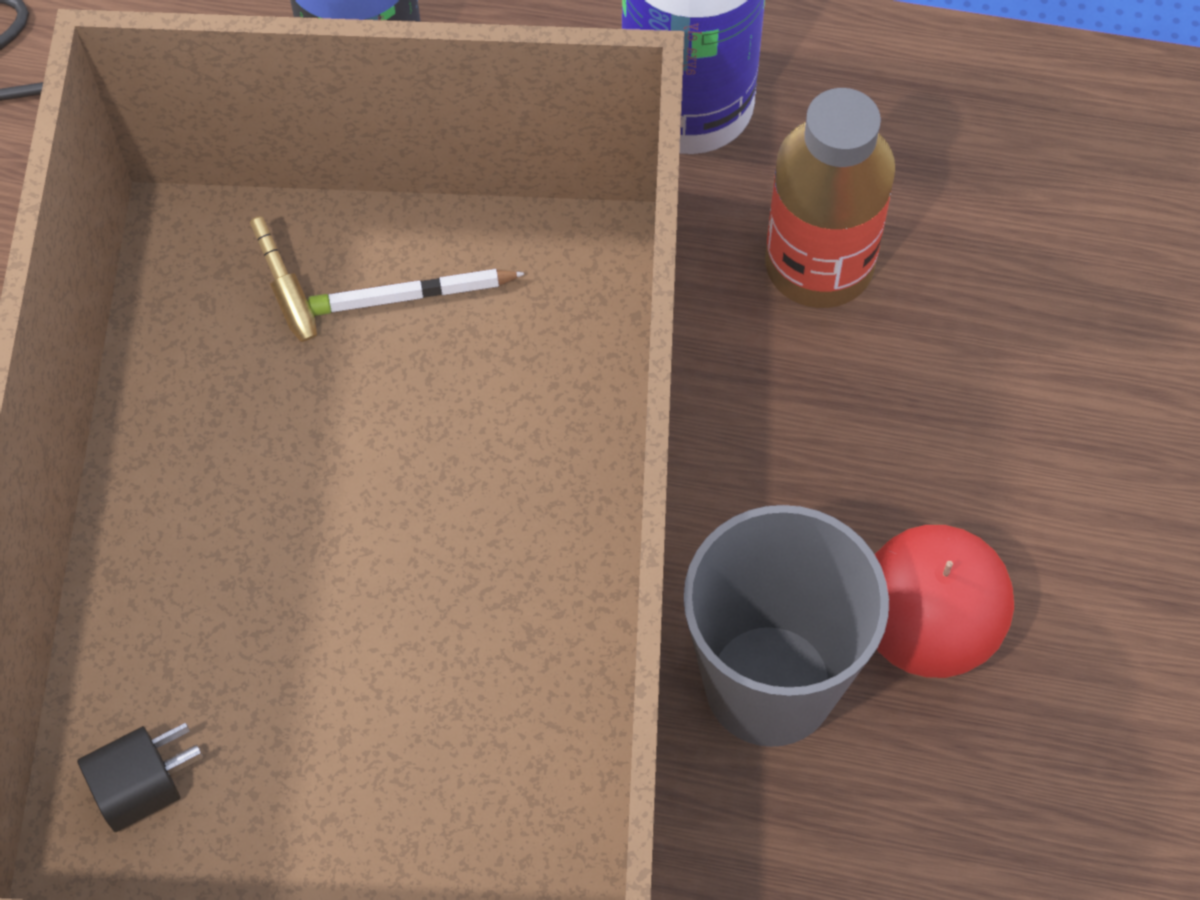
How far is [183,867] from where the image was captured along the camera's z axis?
33.43 inches

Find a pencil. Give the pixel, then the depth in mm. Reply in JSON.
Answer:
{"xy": [409, 291], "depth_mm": 955}

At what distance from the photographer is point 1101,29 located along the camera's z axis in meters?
1.863

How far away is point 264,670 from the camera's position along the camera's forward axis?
88.5cm

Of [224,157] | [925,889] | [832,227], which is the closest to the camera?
[925,889]

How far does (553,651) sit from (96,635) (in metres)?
0.191

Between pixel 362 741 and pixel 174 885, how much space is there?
0.304ft

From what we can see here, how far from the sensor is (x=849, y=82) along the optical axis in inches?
40.02

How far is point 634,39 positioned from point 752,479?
0.194 m

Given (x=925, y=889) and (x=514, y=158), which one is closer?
(x=925, y=889)

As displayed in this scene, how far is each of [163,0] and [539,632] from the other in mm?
379

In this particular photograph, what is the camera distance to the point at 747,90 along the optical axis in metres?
0.977

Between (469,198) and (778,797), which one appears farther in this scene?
(469,198)

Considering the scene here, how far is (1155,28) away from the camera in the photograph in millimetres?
1863

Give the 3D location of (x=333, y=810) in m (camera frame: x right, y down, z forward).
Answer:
(-0.107, 0.145, 0.859)

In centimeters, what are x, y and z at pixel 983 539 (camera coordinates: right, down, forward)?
(16.3, 3.8, 91.2)

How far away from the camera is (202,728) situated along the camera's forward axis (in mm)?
874

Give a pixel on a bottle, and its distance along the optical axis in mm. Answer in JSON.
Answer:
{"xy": [829, 201], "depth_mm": 889}

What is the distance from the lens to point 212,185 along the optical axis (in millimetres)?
990
